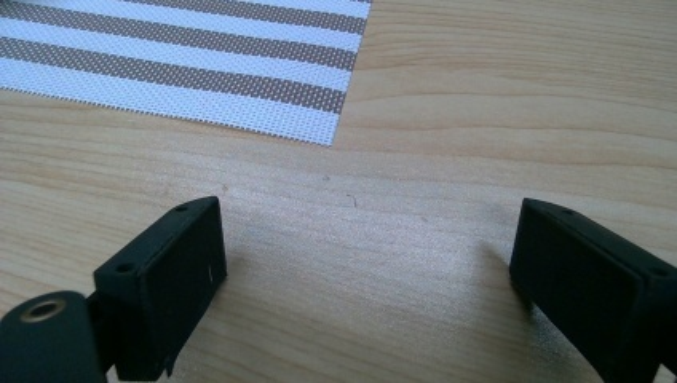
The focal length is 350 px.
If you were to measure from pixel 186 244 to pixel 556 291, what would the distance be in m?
0.08

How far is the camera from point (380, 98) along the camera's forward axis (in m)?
0.13

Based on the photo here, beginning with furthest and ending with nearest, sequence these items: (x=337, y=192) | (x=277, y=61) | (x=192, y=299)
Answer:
1. (x=277, y=61)
2. (x=337, y=192)
3. (x=192, y=299)

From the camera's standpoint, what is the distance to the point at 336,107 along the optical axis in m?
0.13

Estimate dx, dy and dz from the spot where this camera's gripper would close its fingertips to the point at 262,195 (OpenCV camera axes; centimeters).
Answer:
(-3.3, -0.5, 0.0)

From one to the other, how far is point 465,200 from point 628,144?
6.7 cm

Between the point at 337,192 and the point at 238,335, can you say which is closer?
the point at 238,335

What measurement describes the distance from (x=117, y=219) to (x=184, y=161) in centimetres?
2.7

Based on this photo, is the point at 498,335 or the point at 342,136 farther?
the point at 342,136

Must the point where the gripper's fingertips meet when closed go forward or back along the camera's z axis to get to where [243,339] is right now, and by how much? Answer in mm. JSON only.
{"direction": "back", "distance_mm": 20}

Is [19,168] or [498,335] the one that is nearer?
[498,335]

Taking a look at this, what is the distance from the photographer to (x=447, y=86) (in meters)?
0.14

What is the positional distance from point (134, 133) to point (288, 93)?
0.187 feet

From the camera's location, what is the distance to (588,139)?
12.4 cm

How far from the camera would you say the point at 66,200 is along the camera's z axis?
0.11 metres

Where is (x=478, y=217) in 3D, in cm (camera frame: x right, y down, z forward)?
(4.4, 0.8, 11.0)

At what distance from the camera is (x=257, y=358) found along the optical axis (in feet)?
0.30

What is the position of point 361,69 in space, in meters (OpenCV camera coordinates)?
(0.010, -0.049, 0.139)

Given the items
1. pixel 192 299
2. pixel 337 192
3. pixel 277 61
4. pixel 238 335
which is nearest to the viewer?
pixel 192 299

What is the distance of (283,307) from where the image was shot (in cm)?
9.7

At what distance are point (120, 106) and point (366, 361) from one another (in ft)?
0.41

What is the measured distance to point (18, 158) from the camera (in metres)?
0.12

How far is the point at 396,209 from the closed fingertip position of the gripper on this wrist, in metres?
0.01

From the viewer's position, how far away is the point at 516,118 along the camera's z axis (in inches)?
5.04

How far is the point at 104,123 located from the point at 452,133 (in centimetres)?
12.7

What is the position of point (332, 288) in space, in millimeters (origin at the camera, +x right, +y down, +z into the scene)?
(-1, 28, 99)

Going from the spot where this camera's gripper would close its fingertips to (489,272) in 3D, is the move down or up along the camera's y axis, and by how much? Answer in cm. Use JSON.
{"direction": "down", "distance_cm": 1.7}
